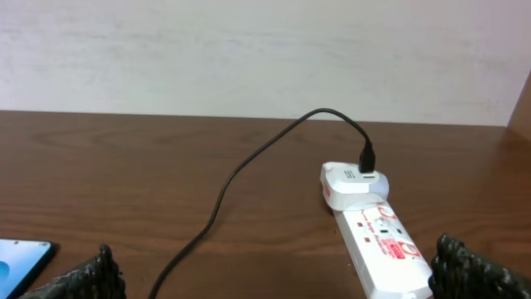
Operator: What's the depth to the phone? (Unit: meters) Tell me briefly.
Robot: From the lens, the phone is about 0.285 m away.
Operator: quick check: the phone left or right of the tool tip
Tell me briefly.
Robot: Aligning the TCP with the phone requires a shift to the left.
